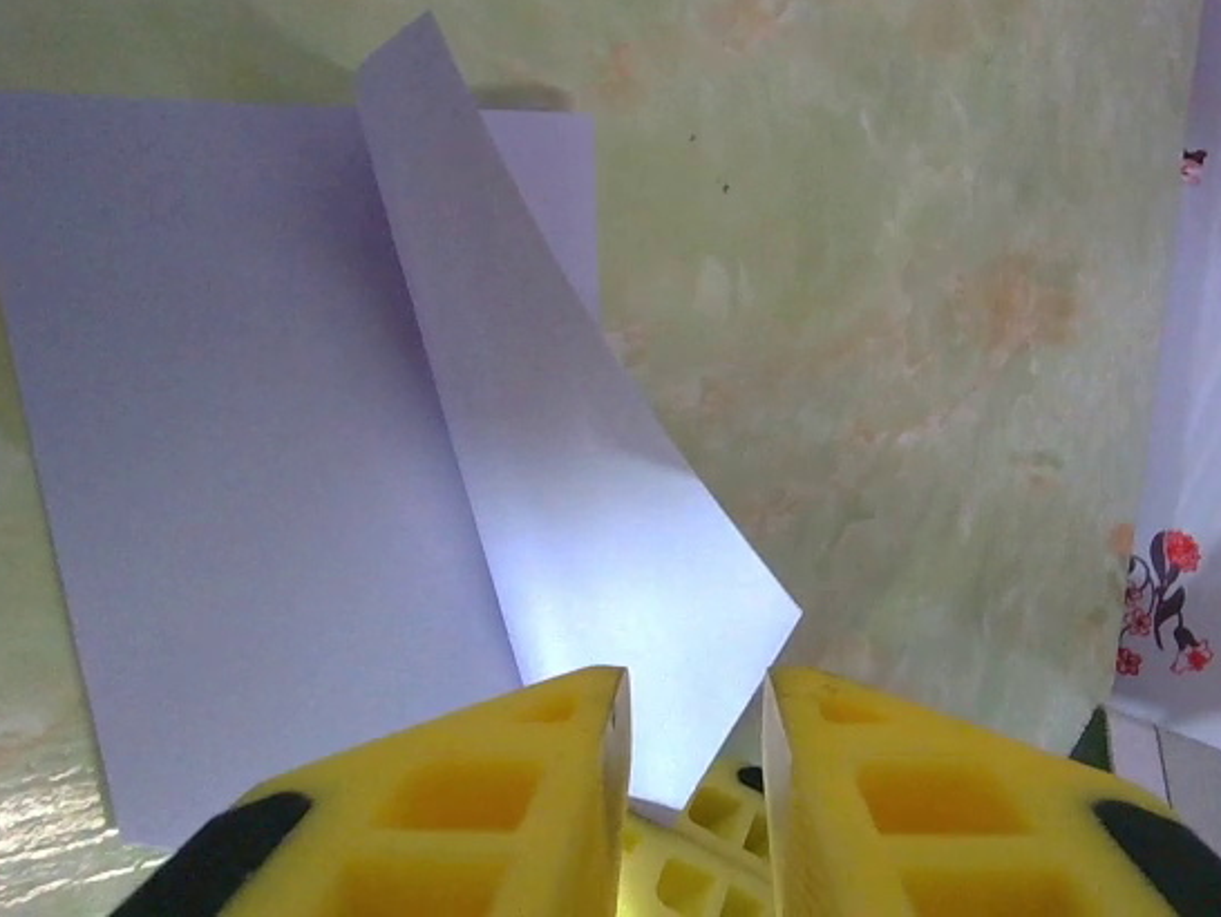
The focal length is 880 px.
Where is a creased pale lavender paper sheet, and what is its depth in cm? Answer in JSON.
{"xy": [276, 575], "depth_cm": 13.7}
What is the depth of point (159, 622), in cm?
12.5
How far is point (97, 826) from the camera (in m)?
0.121
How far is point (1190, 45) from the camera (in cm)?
60.9
